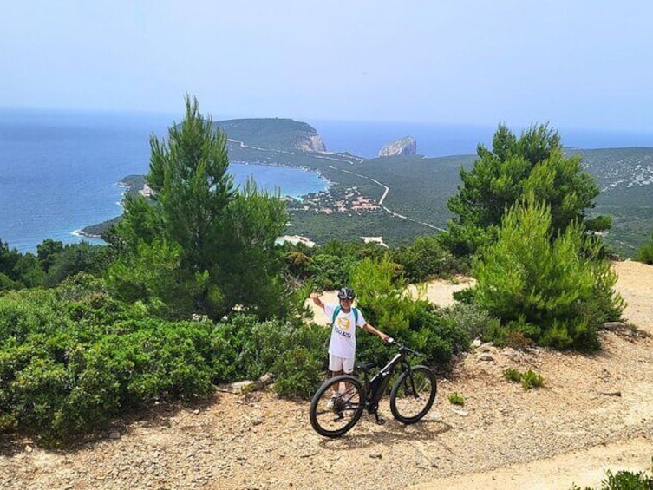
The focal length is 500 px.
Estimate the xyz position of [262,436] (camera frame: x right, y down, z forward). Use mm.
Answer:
(-738, 2210, 5781)

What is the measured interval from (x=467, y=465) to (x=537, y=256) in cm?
531

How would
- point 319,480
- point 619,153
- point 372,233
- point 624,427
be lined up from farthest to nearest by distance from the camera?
point 619,153 → point 372,233 → point 624,427 → point 319,480

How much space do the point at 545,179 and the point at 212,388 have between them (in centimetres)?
1702

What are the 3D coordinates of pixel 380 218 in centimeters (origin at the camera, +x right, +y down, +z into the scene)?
(709, -353, 6560)

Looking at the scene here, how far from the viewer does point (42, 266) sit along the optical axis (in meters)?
36.8

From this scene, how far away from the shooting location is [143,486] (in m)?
4.76

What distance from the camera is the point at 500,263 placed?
1013 cm

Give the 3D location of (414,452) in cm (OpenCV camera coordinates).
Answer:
(101, 235, 565)

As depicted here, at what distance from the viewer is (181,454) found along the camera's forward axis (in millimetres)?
5308

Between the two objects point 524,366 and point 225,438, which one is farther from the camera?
point 524,366

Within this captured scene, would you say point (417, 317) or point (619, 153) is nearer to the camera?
point (417, 317)

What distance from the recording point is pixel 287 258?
21454 millimetres

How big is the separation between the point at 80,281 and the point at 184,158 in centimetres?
925

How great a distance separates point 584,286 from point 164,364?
7.70 m

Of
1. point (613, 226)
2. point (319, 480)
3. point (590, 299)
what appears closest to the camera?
point (319, 480)

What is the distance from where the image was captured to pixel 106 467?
4.96 meters

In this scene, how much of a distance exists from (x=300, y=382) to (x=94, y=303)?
4.49m

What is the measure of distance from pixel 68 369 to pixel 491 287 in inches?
308

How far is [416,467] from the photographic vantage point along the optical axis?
5.34 meters

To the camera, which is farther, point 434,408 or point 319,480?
point 434,408

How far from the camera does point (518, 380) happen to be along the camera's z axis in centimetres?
785

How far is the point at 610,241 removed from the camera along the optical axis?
122ft
